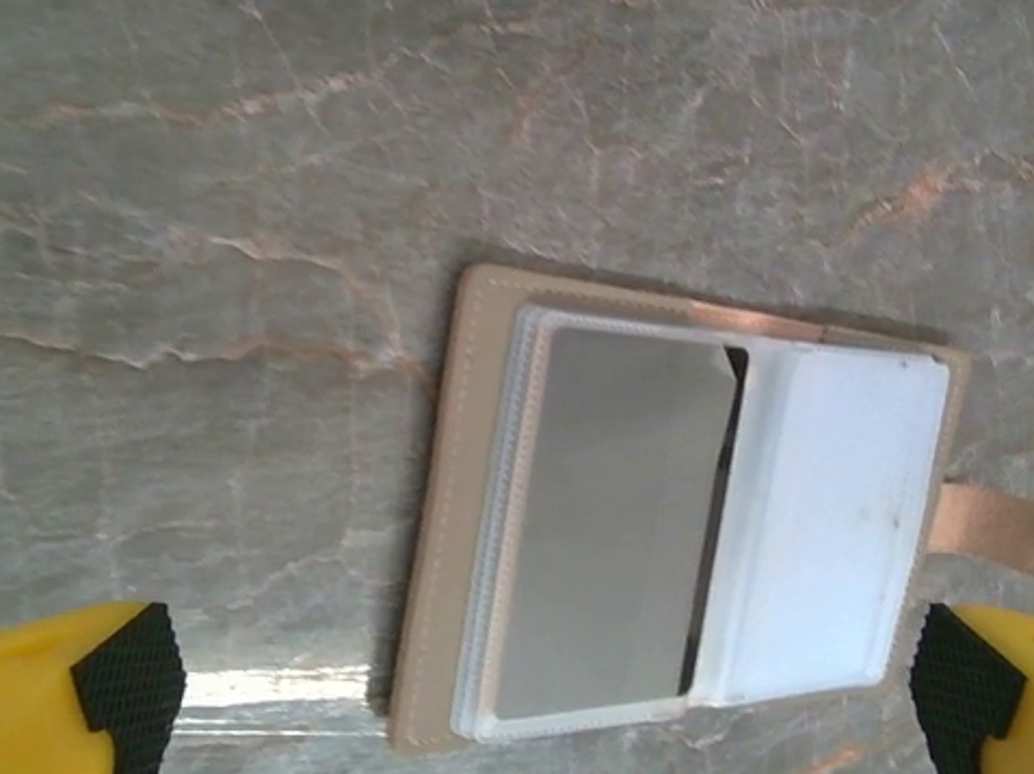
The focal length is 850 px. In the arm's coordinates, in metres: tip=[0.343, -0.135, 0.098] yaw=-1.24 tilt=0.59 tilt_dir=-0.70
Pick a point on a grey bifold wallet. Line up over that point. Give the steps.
Grey bifold wallet: pixel (686, 504)
Going straight down, the gripper lands at: (330, 448)
Offset right in the image ≈ 0.079 m
Offset up in the image ≈ -0.024 m
Image right, in the arm's axes = (cos(yaw), sin(yaw)) = (cos(-1.24), sin(-1.24)) = (0.325, -0.946)
Image up, in the arm's axes = (-sin(yaw), cos(yaw)) = (0.946, 0.325)
Move = offset right · image right + offset up · image up = 0.079 · (0.325, -0.946) + (-0.024) · (0.946, 0.325) = (0.003, -0.083) m
New position = tip + move = (0.343, -0.135) + (0.003, -0.083) = (0.346, -0.218) m
Distance to move = √(0.003² + (-0.083)²) = 0.083 m
Lined up before moving (within 0.02 m)? 0.083 ≥ 0.02, so no
